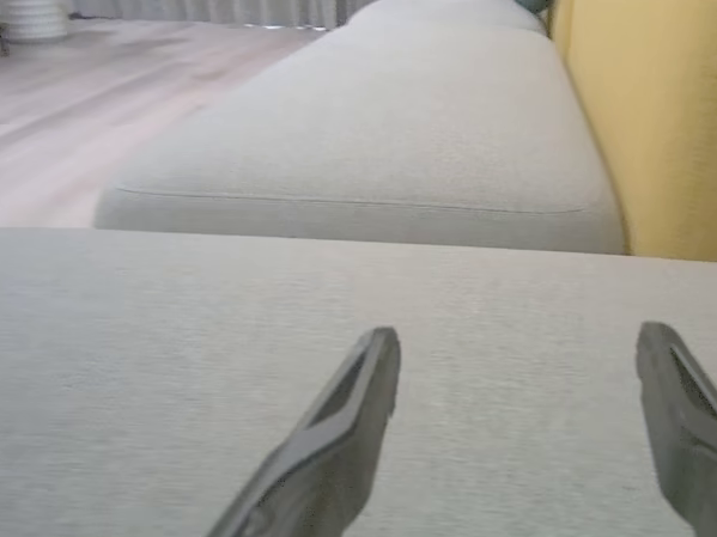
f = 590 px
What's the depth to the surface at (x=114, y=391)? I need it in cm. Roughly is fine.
Close to 30 centimeters.
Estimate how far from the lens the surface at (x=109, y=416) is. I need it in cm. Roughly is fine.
About 28 centimeters from the camera.
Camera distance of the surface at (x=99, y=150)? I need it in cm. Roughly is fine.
Somewhere near 184 centimeters.
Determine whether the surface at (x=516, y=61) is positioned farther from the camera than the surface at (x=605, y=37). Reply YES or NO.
YES
